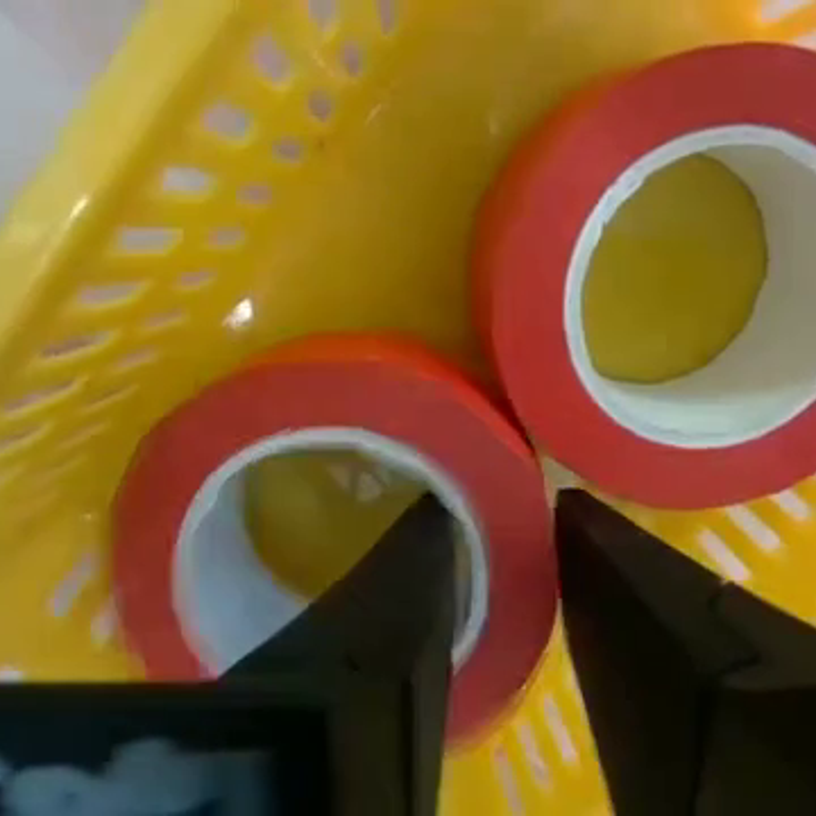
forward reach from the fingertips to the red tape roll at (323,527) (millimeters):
16
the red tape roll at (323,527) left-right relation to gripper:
left
